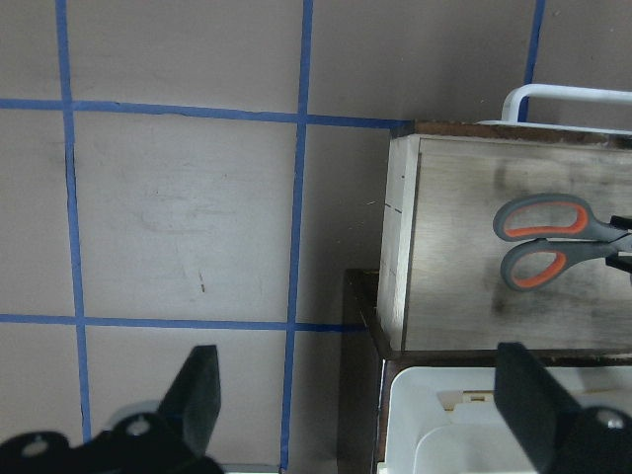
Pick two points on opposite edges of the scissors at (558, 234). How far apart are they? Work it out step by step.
True span ~ 6.4 cm
Edges: (541, 193), (571, 266)
Span in the image = sqrt((571 - 541)**2 + (266 - 193)**2) = 79 px
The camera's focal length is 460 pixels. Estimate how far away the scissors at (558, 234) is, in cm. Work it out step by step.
Distance = focal length * true span / span in the image = 460 * 6.4 / 79 = 37.3 cm
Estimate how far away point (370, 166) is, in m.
0.502
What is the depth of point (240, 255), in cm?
51.4
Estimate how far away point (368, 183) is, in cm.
50.5
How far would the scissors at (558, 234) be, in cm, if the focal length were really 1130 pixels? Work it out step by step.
Distance = focal length * true span / span in the image = 1130 * 6.4 / 79 = 91.5 cm
